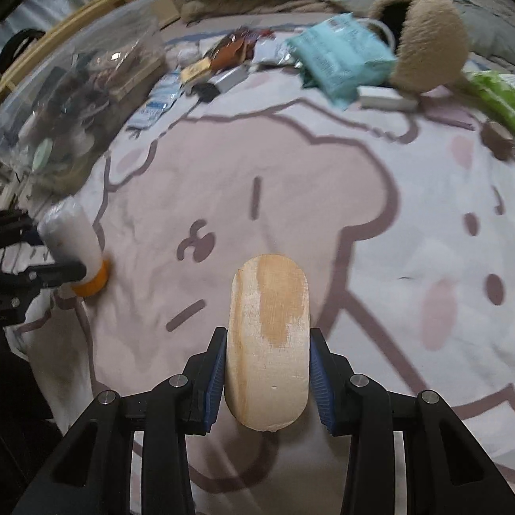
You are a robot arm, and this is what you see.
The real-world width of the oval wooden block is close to 3.7cm.
